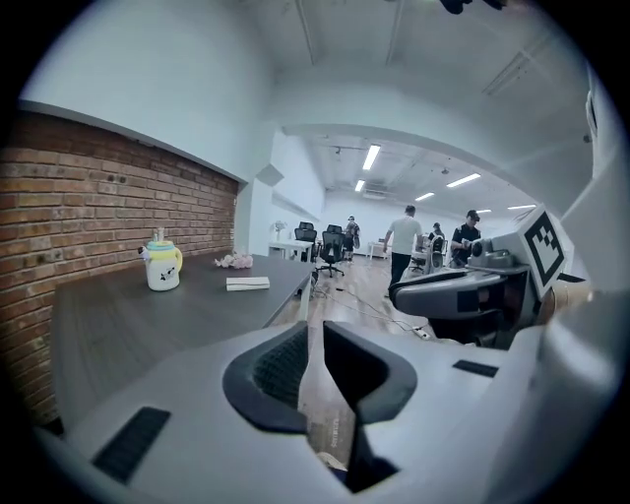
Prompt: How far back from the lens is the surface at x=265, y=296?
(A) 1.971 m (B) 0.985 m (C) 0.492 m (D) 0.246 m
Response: C

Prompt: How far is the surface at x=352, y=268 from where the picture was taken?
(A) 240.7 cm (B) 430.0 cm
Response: B

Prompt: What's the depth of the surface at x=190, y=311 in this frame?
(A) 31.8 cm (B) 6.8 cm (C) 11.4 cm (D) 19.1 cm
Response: A

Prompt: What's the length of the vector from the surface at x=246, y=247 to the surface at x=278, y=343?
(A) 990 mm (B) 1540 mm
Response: B

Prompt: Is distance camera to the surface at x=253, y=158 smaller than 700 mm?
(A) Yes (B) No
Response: B

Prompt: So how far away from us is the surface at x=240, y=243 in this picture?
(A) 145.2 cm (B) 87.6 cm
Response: A

